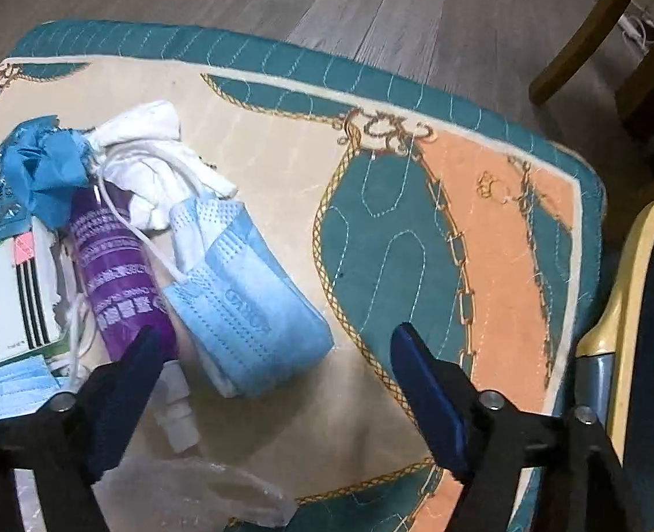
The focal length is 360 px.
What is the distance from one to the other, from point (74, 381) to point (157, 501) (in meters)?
0.069

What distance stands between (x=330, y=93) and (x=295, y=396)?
6.24 inches

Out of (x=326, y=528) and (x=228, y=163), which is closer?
(x=326, y=528)

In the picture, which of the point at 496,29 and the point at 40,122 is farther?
the point at 496,29

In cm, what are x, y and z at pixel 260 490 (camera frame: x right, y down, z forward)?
(-2.5, 9.7, 12.9)

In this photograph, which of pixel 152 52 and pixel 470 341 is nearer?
pixel 470 341

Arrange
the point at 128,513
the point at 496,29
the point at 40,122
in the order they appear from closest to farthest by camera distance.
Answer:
1. the point at 128,513
2. the point at 40,122
3. the point at 496,29

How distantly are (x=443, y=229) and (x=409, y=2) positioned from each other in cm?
63.6

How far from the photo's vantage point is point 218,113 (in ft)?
0.582

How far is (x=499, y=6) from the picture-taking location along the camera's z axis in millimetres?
580

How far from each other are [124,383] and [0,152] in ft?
0.717

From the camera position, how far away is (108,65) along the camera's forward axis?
182 millimetres

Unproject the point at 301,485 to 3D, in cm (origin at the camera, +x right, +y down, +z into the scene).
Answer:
(-0.8, 9.7, 13.5)

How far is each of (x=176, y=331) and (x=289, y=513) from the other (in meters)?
0.095

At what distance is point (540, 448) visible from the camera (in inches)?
2.53

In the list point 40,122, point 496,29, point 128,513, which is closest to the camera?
point 128,513

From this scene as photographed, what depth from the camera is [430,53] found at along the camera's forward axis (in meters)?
0.505

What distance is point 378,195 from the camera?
17.0cm

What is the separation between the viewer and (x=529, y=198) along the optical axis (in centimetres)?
17.2

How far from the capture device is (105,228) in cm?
13.1

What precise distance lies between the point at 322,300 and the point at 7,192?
0.191 meters

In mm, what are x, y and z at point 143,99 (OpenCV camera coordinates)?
(-110, -101, 178)

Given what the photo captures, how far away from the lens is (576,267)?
6.40 inches
